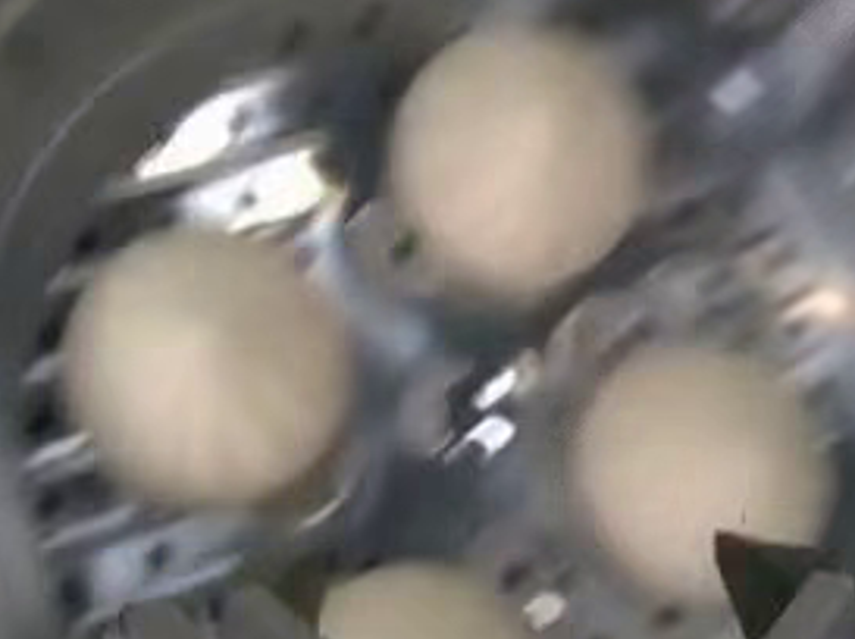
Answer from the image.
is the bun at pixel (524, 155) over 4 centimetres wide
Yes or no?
yes

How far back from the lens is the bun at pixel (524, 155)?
26.9 centimetres

